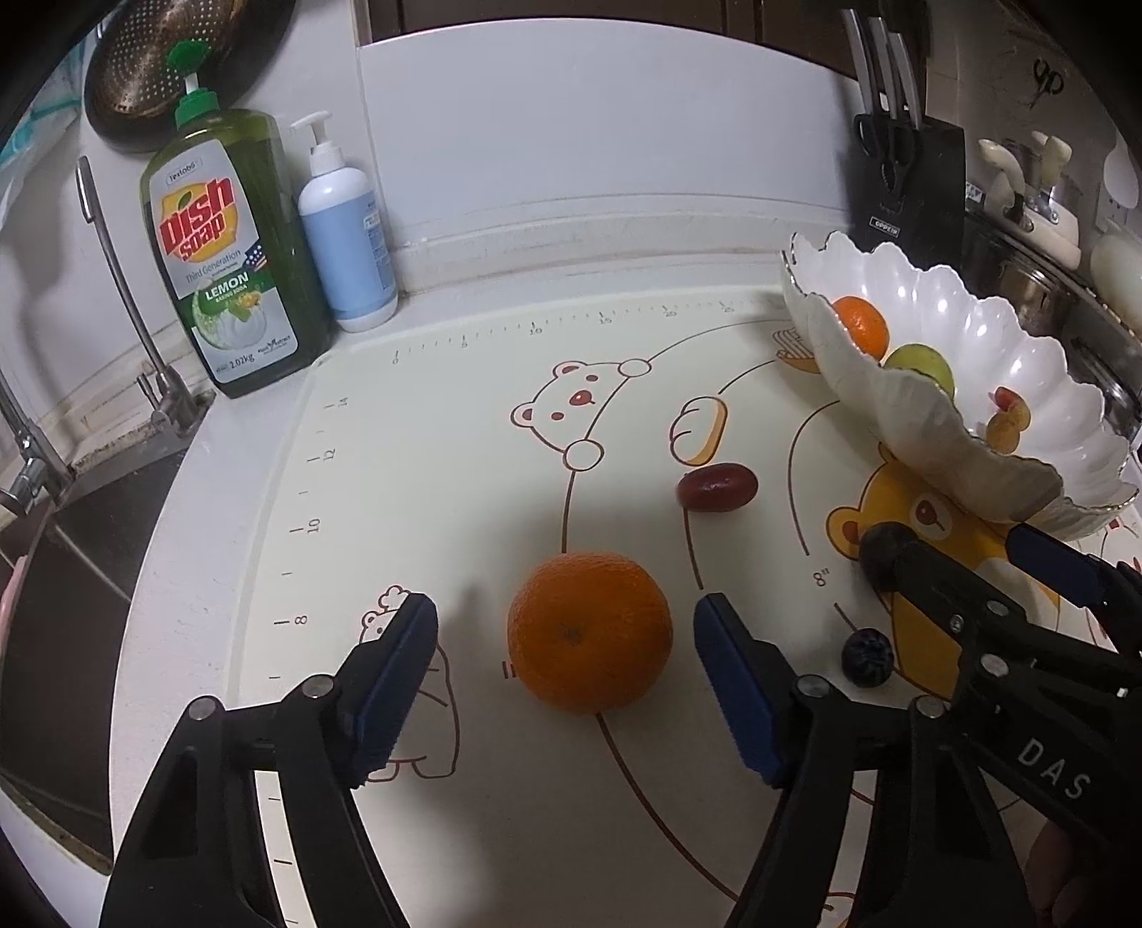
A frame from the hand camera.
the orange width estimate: 5cm
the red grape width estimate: 2cm
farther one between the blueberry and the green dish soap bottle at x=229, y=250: The green dish soap bottle
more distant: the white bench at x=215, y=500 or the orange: The white bench
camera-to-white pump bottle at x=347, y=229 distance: 25cm
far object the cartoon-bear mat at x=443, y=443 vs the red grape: The cartoon-bear mat
